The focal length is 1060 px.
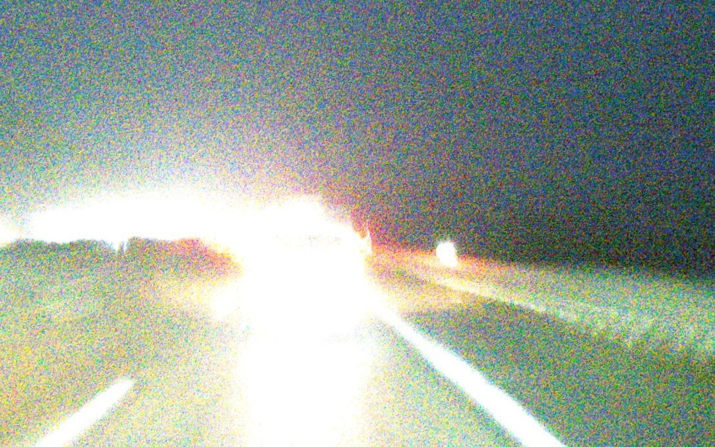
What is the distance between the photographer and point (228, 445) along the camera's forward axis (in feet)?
26.4

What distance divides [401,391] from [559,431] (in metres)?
2.83

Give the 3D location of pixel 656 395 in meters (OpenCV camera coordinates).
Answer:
(3.21, 1.77, 11.54)

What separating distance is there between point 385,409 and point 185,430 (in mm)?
2225

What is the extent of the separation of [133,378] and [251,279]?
3940 mm

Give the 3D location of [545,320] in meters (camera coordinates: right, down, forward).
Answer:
(3.91, 1.93, 22.35)

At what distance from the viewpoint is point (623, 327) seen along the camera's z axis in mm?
18651

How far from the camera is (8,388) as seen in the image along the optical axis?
10.7m

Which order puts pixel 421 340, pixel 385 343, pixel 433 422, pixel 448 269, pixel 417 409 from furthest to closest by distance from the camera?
pixel 448 269 > pixel 421 340 > pixel 385 343 > pixel 417 409 > pixel 433 422

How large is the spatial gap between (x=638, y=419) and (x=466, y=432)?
5.83ft

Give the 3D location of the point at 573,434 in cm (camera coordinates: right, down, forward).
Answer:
(176, 164, 873)

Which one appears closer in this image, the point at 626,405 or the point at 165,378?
the point at 626,405

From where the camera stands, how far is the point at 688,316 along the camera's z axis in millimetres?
14782

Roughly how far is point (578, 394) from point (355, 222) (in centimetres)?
557

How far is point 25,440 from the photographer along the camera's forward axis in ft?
26.3

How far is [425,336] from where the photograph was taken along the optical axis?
1787 centimetres

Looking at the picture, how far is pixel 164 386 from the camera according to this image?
11.3 metres

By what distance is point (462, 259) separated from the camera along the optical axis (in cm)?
3858

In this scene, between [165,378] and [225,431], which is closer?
[225,431]

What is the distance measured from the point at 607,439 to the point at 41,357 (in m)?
8.14

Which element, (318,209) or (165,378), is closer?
(165,378)

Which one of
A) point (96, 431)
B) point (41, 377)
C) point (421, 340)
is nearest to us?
point (96, 431)

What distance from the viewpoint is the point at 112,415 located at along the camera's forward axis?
9.45 meters
